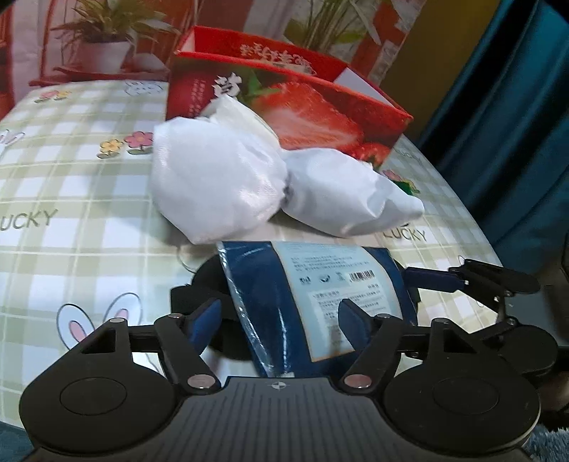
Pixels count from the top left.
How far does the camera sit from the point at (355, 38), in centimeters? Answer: 48.4
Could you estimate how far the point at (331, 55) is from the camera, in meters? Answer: 0.519
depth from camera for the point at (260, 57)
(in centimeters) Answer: 38.1
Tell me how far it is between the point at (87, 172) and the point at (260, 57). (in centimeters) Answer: 33.6
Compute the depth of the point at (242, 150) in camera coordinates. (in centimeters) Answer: 19.3
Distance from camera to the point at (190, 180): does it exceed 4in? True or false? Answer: true
